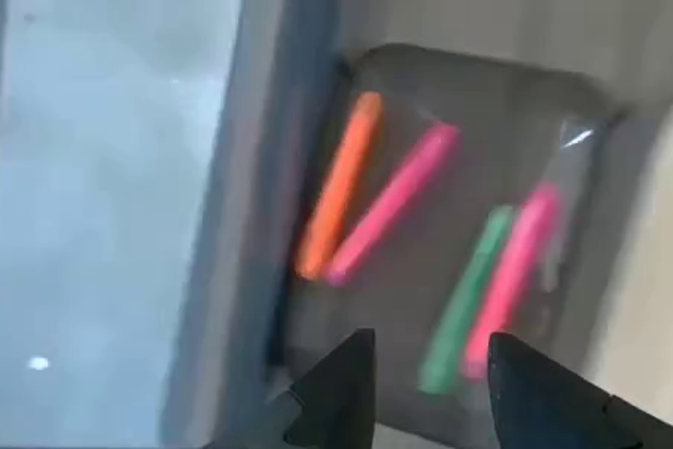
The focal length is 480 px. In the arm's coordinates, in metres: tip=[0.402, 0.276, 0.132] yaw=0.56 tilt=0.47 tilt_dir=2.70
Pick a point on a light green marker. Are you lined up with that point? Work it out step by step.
Light green marker: pixel (444, 357)
Where the gripper would land: (484, 327)
Gap right in the picture ≈ -0.018 m
Gap up in the picture ≈ -0.014 m
Picture right, in the arm's axes = (cos(yaw), sin(yaw)) = (cos(0.56), sin(0.56)) = (0.847, 0.531)
Picture up, in the arm's axes = (-sin(yaw), cos(yaw)) = (-0.531, 0.847)
Move = gap right * picture right + gap up * picture up = -0.018 * (0.847, 0.531) + (-0.014) * (-0.531, 0.847) = (-0.008, -0.021) m
Target = tip + move = (0.402, 0.276) + (-0.008, -0.021) = (0.394, 0.255) m
Distance to move = sqrt((-0.008)^2 + (-0.021)^2) = 0.022 m
Lined up (within 0.02 m)? 0.022 >= 0.02, so no
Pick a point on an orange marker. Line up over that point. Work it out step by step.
Orange marker: pixel (322, 236)
Where the gripper would land: (484, 327)
Gap right in the picture ≈ -0.069 m
Gap up in the picture ≈ 0.040 m
Picture right, in the arm's axes = (cos(yaw), sin(yaw)) = (cos(0.56), sin(0.56)) = (0.847, 0.531)
Picture up, in the arm's axes = (-sin(yaw), cos(yaw)) = (-0.531, 0.847)
Move = gap right * picture right + gap up * picture up = -0.069 * (0.847, 0.531) + 0.040 * (-0.531, 0.847) = (-0.080, -0.003) m
Target = tip + move = (0.402, 0.276) + (-0.080, -0.003) = (0.322, 0.273) m
Distance to move = sqrt((-0.080)^2 + (-0.003)^2) = 0.080 m
Already lined up (within 0.02 m)? 0.080 >= 0.02, so no
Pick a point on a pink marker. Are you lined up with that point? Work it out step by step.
Pink marker: pixel (428, 155)
Where the gripper would land: (484, 327)
Gap right in the picture ≈ -0.024 m
Gap up in the picture ≈ 0.075 m
Picture right, in the arm's axes = (cos(yaw), sin(yaw)) = (cos(0.56), sin(0.56)) = (0.847, 0.531)
Picture up, in the arm's axes = (-sin(yaw), cos(yaw)) = (-0.531, 0.847)
Move = gap right * picture right + gap up * picture up = -0.024 * (0.847, 0.531) + 0.075 * (-0.531, 0.847) = (-0.060, 0.051) m
Target = tip + move = (0.402, 0.276) + (-0.060, 0.051) = (0.342, 0.327) m
Distance to move = sqrt((-0.060)^2 + 0.051^2) = 0.079 m
Lined up (within 0.02 m)? 0.079 >= 0.02, so no
